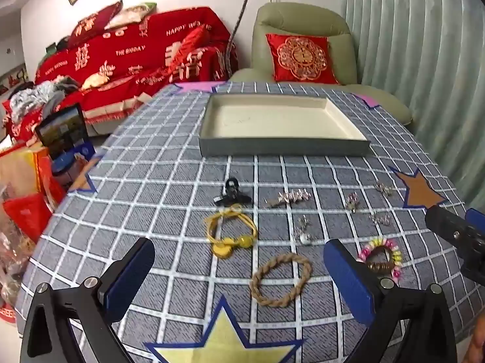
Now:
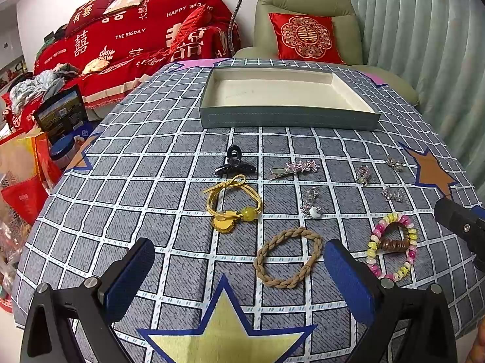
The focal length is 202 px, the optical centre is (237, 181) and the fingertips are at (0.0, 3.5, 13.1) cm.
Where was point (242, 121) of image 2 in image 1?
[239, 150]
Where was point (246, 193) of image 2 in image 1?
[242, 222]
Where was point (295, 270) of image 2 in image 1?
[286, 291]
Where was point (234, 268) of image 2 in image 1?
[232, 289]
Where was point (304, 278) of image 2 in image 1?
[294, 297]
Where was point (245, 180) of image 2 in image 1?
[241, 209]
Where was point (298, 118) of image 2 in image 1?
[292, 148]
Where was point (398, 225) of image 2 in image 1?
[383, 248]
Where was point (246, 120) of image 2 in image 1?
[243, 150]
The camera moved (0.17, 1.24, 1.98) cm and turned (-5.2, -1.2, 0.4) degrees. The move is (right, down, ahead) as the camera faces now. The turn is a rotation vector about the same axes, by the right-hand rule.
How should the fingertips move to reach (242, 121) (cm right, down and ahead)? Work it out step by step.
Same point in image 1: (239, 150)
Lens distortion: too large to triangulate
Estimated depth ~ 27.7 cm
Right of the camera ~ 0.6 cm
Down from the camera ~ -8.6 cm
From the fingertips = (right, down, depth) - fingertips = (0.6, -8.6, 27.7) - (0.0, 3.5, 13.1) = (0.6, -12.1, 14.6) cm
Between the fingers? no
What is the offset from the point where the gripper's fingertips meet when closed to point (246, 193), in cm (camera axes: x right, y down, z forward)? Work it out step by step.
Same point in image 1: (242, 222)
Lens distortion: small
Without the rotation = (242, 222) rotated by (5.2, 1.2, -0.4) degrees = (246, 203)
Disparity in y = 203 - 193 = 10 px
Pixels from centre = 203 - 181 = 22 px
Depth = (focal length * move down - pixels from centre * move ahead) / disparity = (202 * 1.24 - 22 * 1.98) / 10 = (250.48 - 43.56) / 10 = 206.92 / 10 = 20.7 cm
Right of the camera = (x - centre x) * depth / focal length = (246 - 237) * 20.7 / 202 = 0.9 cm
Down from the camera = (y - centre y) * depth / focal length = (193 - 181) * 20.7 / 202 = 1.2 cm
From the fingertips = (right, down, depth) - fingertips = (0.9, 1.2, 20.7) - (0.0, 3.5, 13.1) = (0.9, -2.3, 7.6) cm
Between the fingers? no
